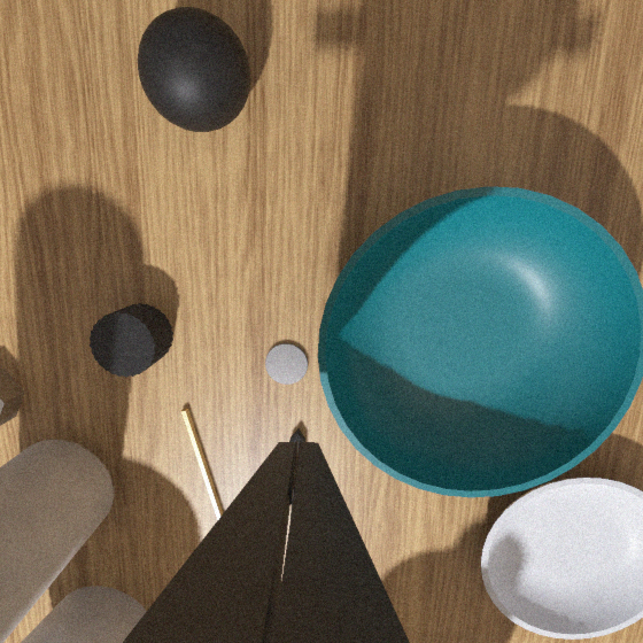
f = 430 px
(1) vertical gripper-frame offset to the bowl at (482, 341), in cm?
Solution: 2.2 centimeters up
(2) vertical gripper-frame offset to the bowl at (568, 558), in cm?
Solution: 8.9 centimeters down
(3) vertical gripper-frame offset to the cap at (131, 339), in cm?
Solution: 2.5 centimeters up
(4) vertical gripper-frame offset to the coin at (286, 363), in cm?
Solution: 0.9 centimeters up
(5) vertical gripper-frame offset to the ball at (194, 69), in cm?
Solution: 12.4 centimeters up
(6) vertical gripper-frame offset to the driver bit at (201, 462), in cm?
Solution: 4.3 centimeters down
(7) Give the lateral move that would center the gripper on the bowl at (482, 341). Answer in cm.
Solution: 7.8 centimeters right
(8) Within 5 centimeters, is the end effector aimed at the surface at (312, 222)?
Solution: Nope
